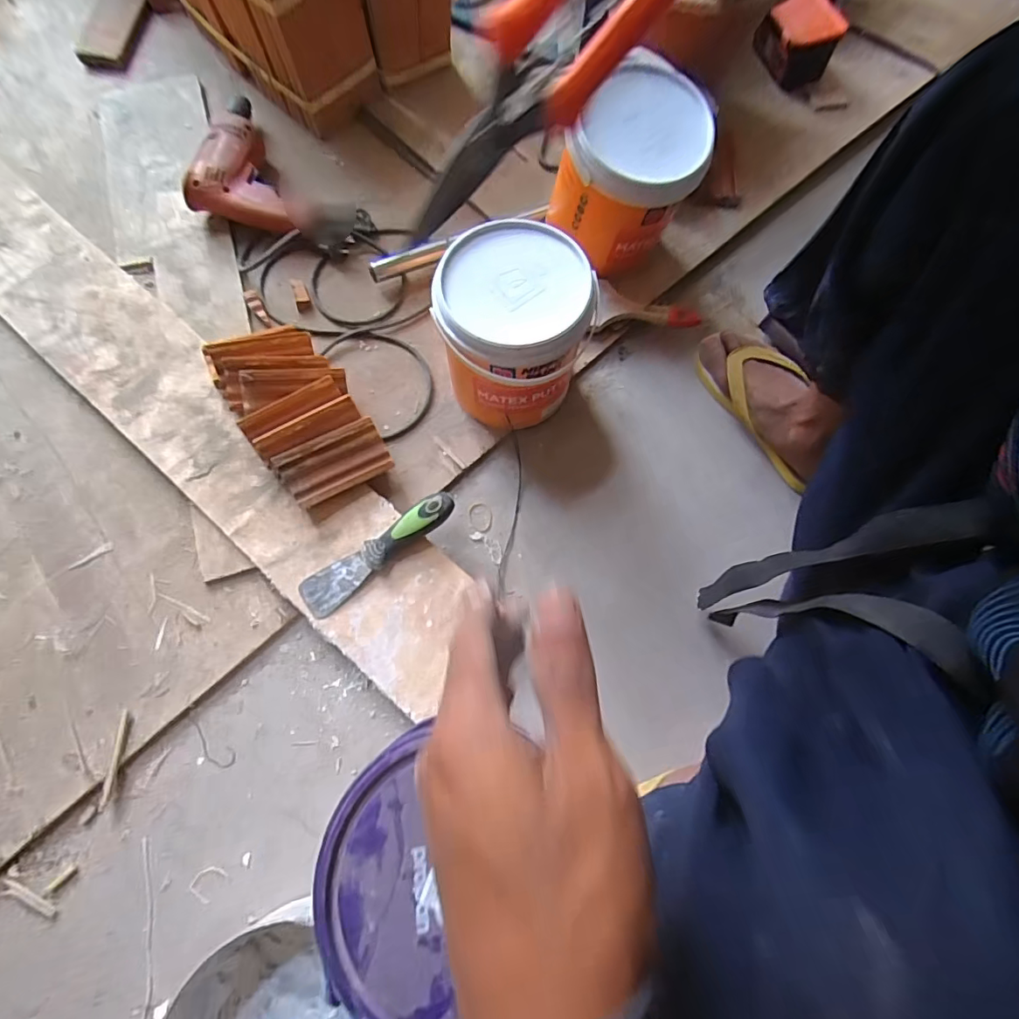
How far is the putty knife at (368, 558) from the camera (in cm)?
53.6
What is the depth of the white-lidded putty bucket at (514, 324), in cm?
55.8
